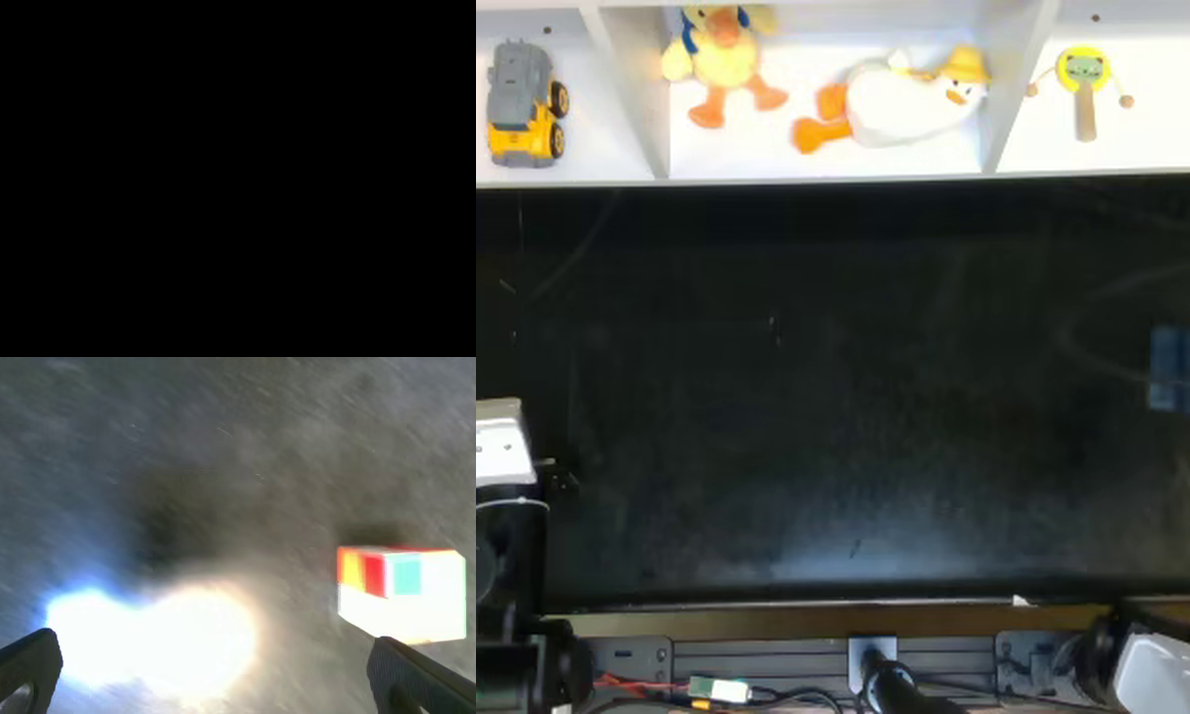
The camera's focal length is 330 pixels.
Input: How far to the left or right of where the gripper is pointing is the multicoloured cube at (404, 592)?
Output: 0.105 m right
